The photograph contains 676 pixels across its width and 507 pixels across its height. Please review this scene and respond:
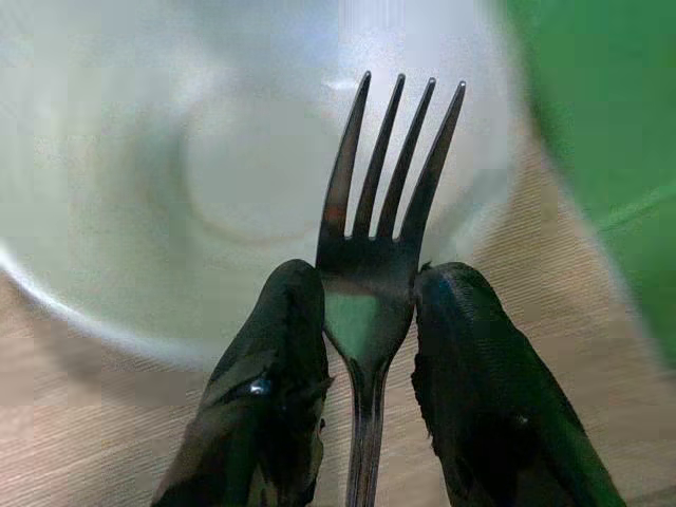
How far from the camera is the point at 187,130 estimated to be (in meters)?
0.163

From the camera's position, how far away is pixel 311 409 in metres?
0.072

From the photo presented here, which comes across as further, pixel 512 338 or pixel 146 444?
pixel 146 444

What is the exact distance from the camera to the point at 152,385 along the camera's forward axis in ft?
0.477

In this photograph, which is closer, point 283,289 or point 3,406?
point 283,289

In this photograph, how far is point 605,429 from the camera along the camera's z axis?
0.150 metres

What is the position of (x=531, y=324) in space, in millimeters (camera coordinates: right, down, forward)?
(70, 27, 154)

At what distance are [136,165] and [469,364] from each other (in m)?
0.137

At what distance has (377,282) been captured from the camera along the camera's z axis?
0.110 metres

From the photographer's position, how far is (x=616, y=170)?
0.472 ft

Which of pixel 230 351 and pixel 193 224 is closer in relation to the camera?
pixel 230 351

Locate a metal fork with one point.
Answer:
[368, 254]

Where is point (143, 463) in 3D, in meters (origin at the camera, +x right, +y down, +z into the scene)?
(-0.065, 0.071, 0.140)

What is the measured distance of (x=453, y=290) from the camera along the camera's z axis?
8.2 centimetres

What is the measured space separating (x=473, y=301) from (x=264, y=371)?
39 mm

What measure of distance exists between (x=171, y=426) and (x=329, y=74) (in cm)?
13.9

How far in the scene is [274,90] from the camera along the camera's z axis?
0.546ft

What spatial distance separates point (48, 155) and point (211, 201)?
2.03 inches
